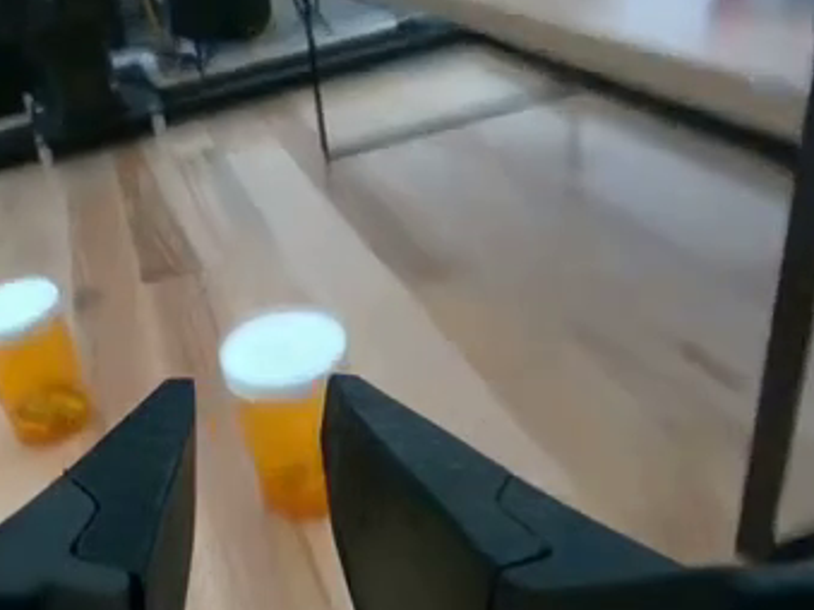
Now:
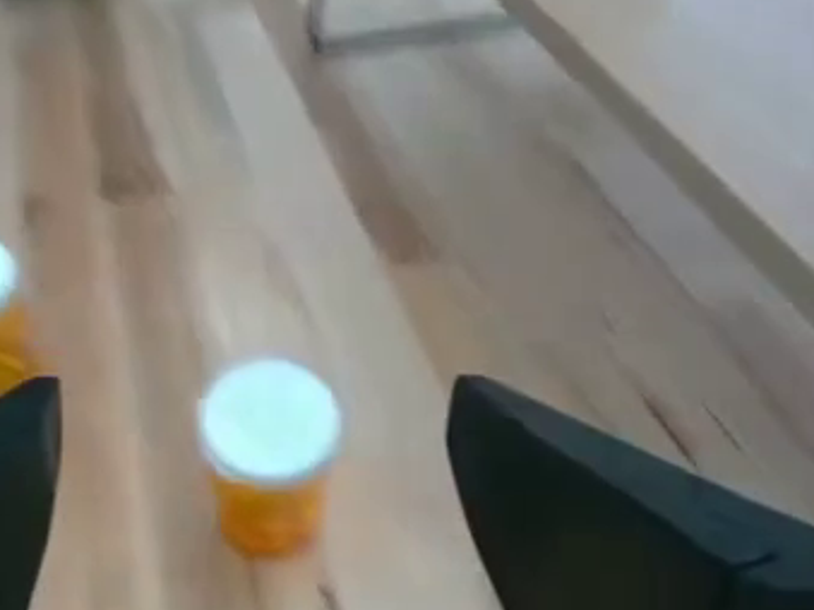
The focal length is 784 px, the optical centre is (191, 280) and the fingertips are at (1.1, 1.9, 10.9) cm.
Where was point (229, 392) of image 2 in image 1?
[245, 338]
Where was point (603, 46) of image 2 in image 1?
[549, 14]
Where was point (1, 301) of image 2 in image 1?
[56, 321]
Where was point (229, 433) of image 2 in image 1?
[245, 364]
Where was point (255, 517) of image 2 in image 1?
[295, 482]
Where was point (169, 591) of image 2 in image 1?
[216, 559]
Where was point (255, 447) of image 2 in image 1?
[269, 369]
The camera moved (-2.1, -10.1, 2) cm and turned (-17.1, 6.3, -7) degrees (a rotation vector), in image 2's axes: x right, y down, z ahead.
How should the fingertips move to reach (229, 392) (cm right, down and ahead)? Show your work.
In image 1: (245, 338)
Lens distortion: small
Without the rotation = (245, 338) rotated by (17.1, -6.3, 7) degrees = (165, 102)
Shift in y = 102 − 392 = -290 px
Pixels from centre = 102 − 280 = -178 px
Depth = (focal length × move down − pixels from centre × move ahead) ÷ shift = (784 × (-10.1) − (-178) × 2) ÷ (-290) = (-7918.4 − (-356)) ÷ (-290) = -7562.4 ÷ (-290) = 26.1 cm
Right of the camera = (x − centre x) × depth ÷ focal length = (229 − 191) × 26.1 ÷ 784 = 1.3 cm
Down from the camera = (y − centre y) × depth ÷ focal length = (392 − 280) × 26.1 ÷ 784 = 3.7 cm
Offset = (right, down, depth) − fingertips = (1.3, 3.7, 26.1) − (1.1, 1.9, 10.9) = (0.2, 1.8, 15.2) cm
Between the fingers? no
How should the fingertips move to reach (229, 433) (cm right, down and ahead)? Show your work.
In image 1: (245, 364)
Lens distortion: small
Without the rotation = (245, 364) rotated by (17.1, -6.3, 7) degrees = (162, 129)
Shift in y = 129 − 433 = -304 px
Pixels from centre = 129 − 280 = -151 px
Depth = (focal length × move down − pixels from centre × move ahead) ÷ shift = (784 × (-10.1) − (-151) × 2) ÷ (-304) = (-7918.4 − (-302)) ÷ (-304) = -7616.4 ÷ (-304) = 25.1 cm
Right of the camera = (x − centre x) × depth ÷ focal length = (229 − 191) × 25.1 ÷ 784 = 1.2 cm
Down from the camera = (y − centre y) × depth ÷ focal length = (433 − 280) × 25.1 ÷ 784 = 4.9 cm
Offset = (right, down, depth) − fingertips = (1.2, 4.9, 25.1) − (1.1, 1.9, 10.9) = (0.1, 3.0, 14.2) cm
Between the fingers? no
